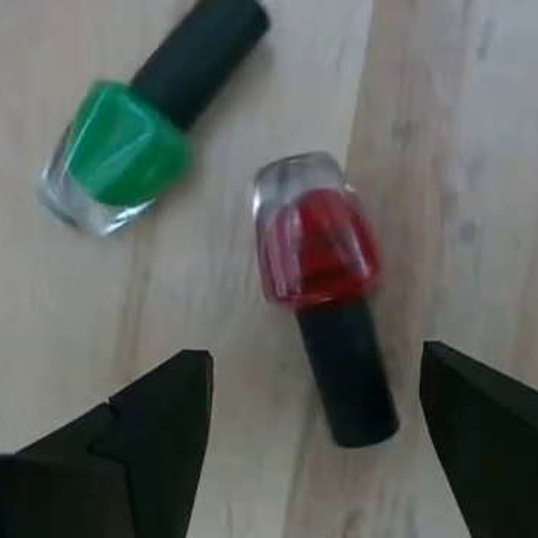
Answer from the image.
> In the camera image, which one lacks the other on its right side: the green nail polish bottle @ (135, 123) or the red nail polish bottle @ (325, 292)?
the red nail polish bottle
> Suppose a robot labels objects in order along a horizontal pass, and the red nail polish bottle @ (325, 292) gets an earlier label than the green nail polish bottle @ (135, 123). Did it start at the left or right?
right
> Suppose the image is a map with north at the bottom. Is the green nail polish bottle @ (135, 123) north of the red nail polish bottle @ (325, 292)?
no
